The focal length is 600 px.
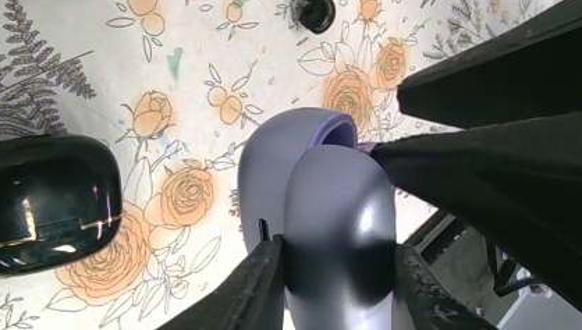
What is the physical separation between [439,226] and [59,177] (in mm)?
278

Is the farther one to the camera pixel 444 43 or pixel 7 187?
pixel 444 43

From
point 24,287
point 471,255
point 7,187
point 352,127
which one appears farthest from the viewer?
point 471,255

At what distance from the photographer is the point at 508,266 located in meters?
0.473

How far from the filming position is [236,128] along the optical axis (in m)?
0.275

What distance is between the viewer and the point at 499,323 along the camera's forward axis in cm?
50.5

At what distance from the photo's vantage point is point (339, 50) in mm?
311

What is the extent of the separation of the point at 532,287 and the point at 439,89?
447 mm

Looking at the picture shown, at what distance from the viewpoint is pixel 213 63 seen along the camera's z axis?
0.261m

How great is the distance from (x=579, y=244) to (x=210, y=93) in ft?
0.575

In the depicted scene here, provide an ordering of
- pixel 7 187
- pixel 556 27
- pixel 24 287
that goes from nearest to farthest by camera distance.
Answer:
pixel 556 27, pixel 7 187, pixel 24 287

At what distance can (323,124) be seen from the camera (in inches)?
6.03

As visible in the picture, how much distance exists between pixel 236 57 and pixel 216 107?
0.024m

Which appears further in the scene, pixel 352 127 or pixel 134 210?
pixel 134 210

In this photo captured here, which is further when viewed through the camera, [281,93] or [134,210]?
[281,93]

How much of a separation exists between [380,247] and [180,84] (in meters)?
0.142

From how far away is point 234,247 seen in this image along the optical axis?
0.287 metres

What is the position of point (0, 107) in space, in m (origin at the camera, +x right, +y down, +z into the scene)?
(-0.095, -0.019, 0.207)

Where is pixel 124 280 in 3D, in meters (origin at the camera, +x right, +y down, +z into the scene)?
(-0.067, 0.047, 0.250)

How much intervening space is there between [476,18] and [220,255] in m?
0.240

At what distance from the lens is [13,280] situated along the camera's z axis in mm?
220

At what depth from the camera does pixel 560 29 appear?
126 millimetres

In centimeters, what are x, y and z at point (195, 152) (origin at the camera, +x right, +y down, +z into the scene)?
(-4.0, -0.5, 26.2)
